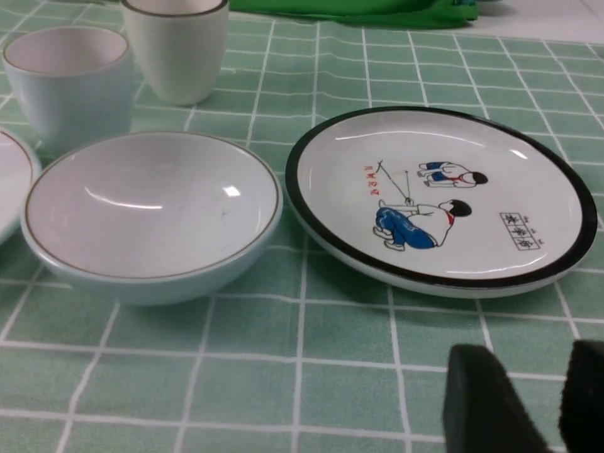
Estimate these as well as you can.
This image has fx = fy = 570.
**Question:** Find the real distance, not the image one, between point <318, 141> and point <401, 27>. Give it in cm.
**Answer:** about 29.0 centimetres

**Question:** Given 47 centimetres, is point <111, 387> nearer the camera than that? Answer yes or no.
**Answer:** yes

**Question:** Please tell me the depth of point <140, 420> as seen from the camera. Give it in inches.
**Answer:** about 10.0 inches

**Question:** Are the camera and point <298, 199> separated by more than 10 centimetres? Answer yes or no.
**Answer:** yes

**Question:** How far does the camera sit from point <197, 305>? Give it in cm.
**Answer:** about 30.6 centimetres

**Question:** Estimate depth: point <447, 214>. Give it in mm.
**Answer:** about 368 millimetres

